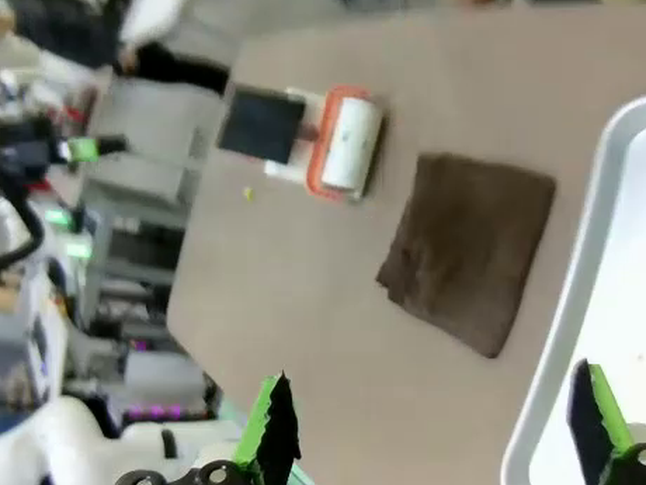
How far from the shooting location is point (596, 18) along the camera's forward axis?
39.2 centimetres

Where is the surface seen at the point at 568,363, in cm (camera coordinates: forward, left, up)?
(37.0, -19.5, -9.7)

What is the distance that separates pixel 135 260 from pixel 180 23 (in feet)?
4.025

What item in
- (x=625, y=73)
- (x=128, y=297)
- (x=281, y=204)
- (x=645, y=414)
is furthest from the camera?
(x=128, y=297)

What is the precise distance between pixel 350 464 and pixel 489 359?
215mm

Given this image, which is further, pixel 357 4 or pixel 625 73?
pixel 357 4

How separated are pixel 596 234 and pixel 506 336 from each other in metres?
0.119

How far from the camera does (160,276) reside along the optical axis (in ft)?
7.549

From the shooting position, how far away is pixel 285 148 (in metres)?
0.554

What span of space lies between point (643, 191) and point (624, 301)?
0.087m

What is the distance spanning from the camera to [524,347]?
0.407m

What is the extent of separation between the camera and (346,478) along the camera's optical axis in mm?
537

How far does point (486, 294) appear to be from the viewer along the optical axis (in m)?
0.438

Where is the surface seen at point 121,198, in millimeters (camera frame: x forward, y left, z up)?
(2275, 945, 201)

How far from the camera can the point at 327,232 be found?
637 millimetres

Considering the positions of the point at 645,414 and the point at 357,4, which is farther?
the point at 357,4

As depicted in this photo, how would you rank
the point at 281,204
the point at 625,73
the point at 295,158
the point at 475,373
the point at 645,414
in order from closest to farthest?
1. the point at 645,414
2. the point at 625,73
3. the point at 475,373
4. the point at 295,158
5. the point at 281,204

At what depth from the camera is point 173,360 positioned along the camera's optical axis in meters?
2.218

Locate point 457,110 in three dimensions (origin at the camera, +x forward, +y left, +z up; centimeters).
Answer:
(51.0, -14.0, 13.7)

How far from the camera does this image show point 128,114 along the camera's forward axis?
386.3 cm

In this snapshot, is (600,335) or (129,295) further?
(129,295)

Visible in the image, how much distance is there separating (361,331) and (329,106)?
254 millimetres

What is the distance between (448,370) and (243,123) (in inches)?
13.32
